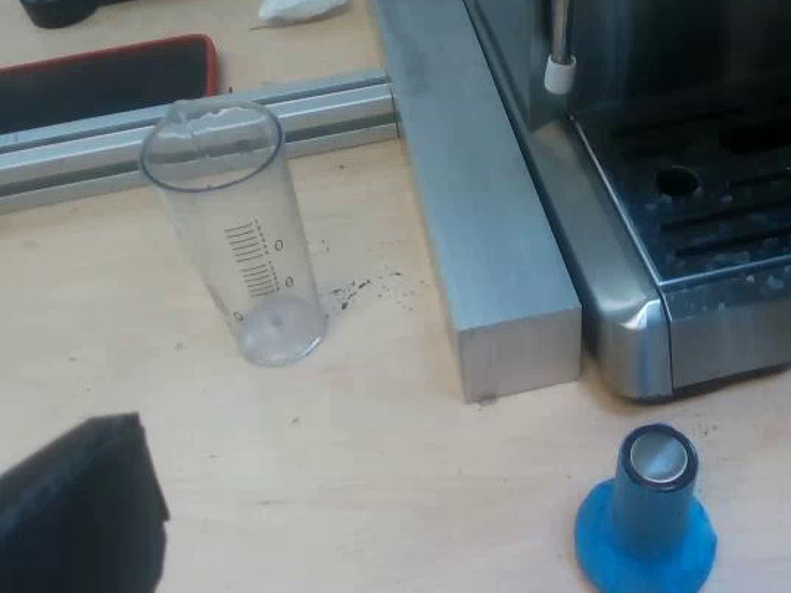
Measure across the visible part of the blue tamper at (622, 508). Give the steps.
Physical span: about 4.4 cm
Edges: (579, 508), (701, 508)
Apparent span = 701 - 579 = 122 px
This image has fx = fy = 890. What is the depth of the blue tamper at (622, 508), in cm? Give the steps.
Distance = focal length * physical span / apparent span = 890 * 4.4 / 122 = 32.1 cm
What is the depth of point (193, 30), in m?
0.58
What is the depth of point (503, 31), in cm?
44.6
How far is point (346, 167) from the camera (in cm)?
48.8
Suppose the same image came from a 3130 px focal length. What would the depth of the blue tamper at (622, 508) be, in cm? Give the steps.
Distance = focal length * physical span / apparent span = 3130 * 4.4 / 122 = 112.9 cm
